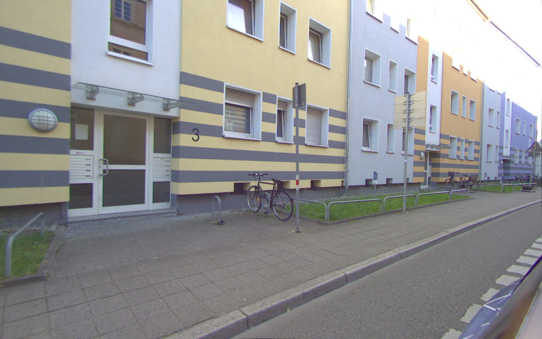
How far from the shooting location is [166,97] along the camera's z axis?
6331mm

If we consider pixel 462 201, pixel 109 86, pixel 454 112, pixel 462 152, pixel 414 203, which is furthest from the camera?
pixel 462 152

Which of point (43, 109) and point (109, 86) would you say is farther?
point (109, 86)

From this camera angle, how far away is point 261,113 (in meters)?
8.11

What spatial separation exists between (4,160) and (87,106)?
167cm

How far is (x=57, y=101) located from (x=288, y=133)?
6.08 m

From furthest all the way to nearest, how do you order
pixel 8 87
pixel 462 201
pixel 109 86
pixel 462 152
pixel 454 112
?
pixel 462 152, pixel 454 112, pixel 462 201, pixel 109 86, pixel 8 87

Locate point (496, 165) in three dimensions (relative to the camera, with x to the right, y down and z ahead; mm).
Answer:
(18569, -51, 22702)

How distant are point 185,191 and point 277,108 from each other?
145 inches

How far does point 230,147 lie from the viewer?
741 cm

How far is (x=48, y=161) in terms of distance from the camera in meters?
4.94

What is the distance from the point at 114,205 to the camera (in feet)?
19.8

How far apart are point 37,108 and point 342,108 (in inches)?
357

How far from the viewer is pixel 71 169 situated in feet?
18.2

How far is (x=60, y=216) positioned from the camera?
5188 millimetres

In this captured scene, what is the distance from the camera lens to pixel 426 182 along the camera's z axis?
1621 centimetres

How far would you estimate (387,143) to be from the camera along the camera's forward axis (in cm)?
1280

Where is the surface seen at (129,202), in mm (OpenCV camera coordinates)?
(-3090, 773, 6262)

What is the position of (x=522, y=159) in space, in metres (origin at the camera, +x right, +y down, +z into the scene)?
(24.21, -0.65, 26.54)

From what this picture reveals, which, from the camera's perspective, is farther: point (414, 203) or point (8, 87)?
point (414, 203)

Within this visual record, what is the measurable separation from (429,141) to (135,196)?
15.3 m

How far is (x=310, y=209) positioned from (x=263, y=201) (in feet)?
4.43

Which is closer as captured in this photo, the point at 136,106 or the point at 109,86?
the point at 109,86
